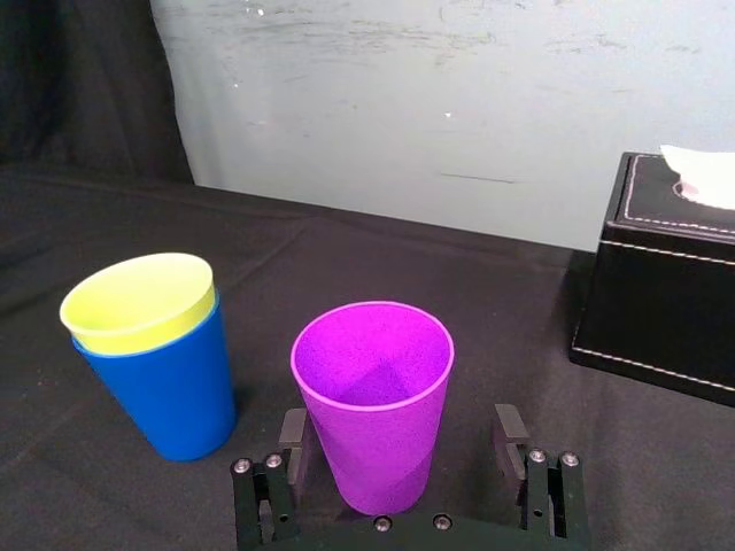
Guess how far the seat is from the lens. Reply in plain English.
I can't find the seat in this picture.
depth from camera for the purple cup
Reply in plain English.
The estimated depth of the purple cup from the camera is 0.224 metres.
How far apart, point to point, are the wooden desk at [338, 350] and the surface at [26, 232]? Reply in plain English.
I don't see a wooden desk.
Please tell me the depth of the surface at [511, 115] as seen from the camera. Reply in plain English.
From the lens, the surface at [511, 115] is about 0.606 metres away.
